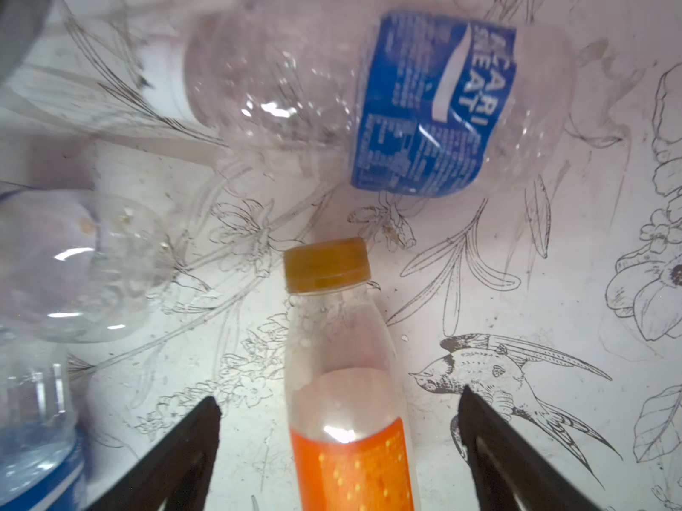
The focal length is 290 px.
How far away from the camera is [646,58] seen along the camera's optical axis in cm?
15.2

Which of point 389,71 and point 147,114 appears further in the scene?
point 147,114

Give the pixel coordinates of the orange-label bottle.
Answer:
(344,335)

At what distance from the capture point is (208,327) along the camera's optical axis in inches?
6.69

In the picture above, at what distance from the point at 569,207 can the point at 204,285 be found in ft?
0.70

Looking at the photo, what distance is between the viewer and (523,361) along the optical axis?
0.18m

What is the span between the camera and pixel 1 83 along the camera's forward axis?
0.15m

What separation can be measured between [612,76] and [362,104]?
0.504 ft

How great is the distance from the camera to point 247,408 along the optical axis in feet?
0.59

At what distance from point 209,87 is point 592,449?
290 millimetres

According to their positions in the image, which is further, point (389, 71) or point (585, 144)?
point (585, 144)

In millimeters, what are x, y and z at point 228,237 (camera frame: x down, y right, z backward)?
(-10, -64, -162)

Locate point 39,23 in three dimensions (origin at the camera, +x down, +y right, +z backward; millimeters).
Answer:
(-109, -152, -142)

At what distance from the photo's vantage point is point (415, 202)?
0.16 metres

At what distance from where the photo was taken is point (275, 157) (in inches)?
6.12

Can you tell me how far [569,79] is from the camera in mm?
153

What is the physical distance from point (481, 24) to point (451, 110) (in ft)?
0.10

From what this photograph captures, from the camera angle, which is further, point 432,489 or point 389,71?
point 432,489
